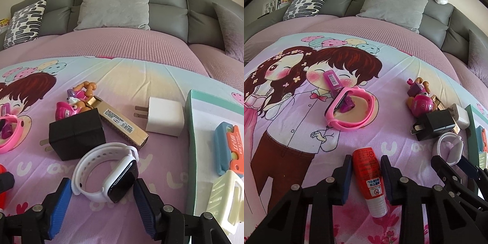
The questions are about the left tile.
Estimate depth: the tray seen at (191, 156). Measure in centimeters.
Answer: 12.6
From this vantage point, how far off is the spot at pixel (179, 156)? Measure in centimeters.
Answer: 14.3
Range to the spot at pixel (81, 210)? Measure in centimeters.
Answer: 10.2
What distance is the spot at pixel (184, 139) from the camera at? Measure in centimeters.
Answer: 15.8
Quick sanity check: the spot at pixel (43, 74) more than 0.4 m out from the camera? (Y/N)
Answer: N
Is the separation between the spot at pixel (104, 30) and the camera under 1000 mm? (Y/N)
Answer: Y
